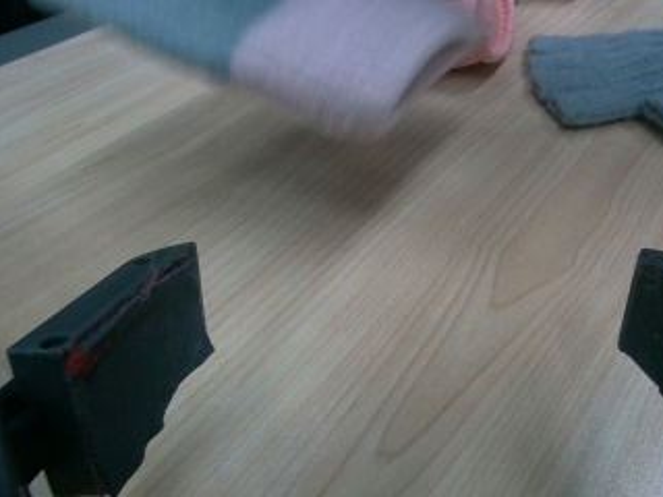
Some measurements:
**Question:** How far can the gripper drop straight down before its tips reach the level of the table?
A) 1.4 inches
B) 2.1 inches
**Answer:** A

